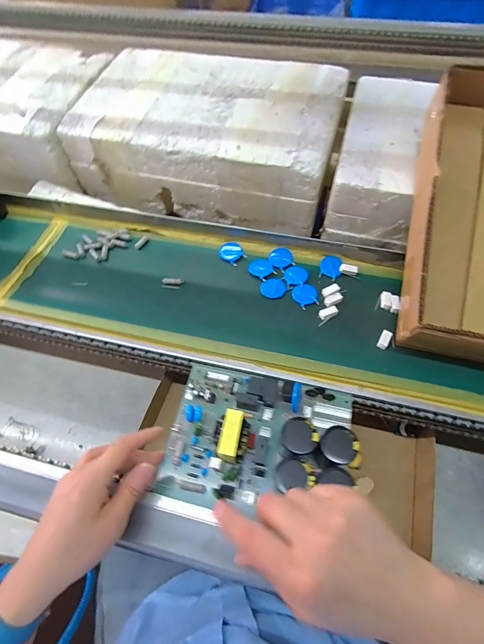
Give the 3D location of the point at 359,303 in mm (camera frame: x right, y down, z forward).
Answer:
(152, -24, 432)

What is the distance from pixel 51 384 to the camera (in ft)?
1.656

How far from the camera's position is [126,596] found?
1.458 ft

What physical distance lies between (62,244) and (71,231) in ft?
0.086

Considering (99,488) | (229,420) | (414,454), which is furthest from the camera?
(414,454)

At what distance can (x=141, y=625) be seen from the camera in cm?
41.1

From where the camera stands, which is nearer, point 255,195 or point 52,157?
point 255,195

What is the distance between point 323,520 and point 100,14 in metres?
1.400

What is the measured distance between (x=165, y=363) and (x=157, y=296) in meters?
0.096

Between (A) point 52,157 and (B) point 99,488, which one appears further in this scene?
(A) point 52,157

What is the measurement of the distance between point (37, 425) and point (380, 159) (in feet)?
2.094

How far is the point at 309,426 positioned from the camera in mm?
314

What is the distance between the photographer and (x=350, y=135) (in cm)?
53.1

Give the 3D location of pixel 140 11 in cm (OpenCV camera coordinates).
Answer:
(-30.2, -92.1, 99.2)

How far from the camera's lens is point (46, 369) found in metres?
0.515

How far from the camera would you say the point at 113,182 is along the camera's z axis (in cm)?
62.6

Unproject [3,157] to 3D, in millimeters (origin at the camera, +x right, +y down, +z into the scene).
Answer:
(-444, -307, 623)

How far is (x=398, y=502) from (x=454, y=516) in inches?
2.49

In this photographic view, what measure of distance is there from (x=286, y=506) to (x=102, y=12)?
4.532 ft

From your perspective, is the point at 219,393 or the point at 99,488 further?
the point at 219,393

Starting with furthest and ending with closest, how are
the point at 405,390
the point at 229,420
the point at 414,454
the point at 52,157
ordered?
the point at 52,157
the point at 414,454
the point at 405,390
the point at 229,420

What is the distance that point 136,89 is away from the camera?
610 mm

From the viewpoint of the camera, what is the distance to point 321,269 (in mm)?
465
